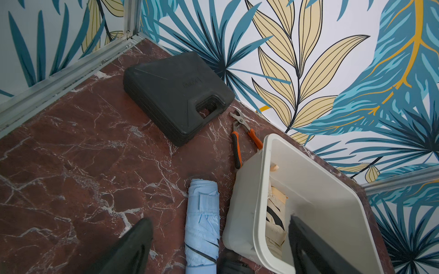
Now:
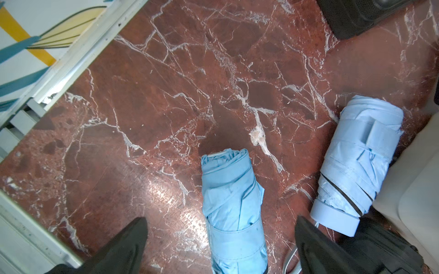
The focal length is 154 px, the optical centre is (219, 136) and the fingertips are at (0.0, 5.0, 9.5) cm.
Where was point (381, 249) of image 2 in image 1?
out of view
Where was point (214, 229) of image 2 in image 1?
out of view
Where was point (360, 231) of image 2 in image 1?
[218, 273]
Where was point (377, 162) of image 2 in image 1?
[210, 219]
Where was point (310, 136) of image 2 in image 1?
[173, 215]
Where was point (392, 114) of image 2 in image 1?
[210, 186]
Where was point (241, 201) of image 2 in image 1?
out of view
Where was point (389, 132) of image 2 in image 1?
[211, 197]
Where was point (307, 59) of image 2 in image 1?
[159, 162]
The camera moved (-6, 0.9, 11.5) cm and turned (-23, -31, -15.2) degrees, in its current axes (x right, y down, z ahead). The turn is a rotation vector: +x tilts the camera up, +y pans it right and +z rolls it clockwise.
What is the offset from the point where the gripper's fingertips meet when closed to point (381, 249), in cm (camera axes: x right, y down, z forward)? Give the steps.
In image 1: out of view, so can't triangulate
Depth ~ 17.2 cm
Right of the camera ~ 18.3 cm
Down from the camera ~ 11.9 cm
From the fingertips = (right, down, depth) - fingertips = (18.3, 11.9, 17.2) - (0.0, 5.0, 9.5) = (18.3, 6.9, 7.7) cm
Would the fingertips close on that exact spot? no
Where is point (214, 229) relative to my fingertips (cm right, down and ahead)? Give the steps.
In image 1: out of view, so can't triangulate
Depth ~ 15.9 cm
Right of the camera ~ -0.4 cm
Down from the camera ~ 9.1 cm
From the fingertips = (right, down, depth) - fingertips = (-0.4, 9.1, 15.9) - (0.0, 5.0, 9.5) = (-0.4, 4.1, 6.4) cm
Would the fingertips close on that exact spot? no
